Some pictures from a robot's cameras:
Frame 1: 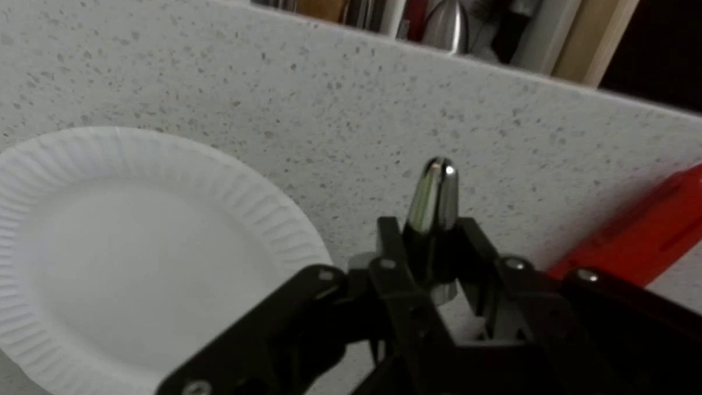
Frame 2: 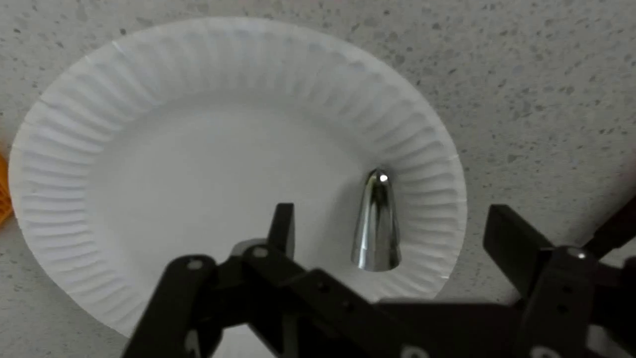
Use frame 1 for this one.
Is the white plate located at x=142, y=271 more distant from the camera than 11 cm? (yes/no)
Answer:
yes
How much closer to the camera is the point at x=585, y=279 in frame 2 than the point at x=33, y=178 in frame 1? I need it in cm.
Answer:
12.1 cm
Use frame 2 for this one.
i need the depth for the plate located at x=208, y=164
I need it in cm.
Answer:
18.0 cm
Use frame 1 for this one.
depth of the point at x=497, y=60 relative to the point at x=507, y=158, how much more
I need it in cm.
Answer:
11.7 cm
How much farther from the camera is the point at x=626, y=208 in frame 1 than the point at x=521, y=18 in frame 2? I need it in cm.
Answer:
9.7 cm
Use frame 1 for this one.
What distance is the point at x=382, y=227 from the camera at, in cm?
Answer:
15.7 cm
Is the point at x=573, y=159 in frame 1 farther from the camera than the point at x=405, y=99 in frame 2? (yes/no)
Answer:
yes
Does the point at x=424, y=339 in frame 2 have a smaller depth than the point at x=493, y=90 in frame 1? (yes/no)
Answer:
yes
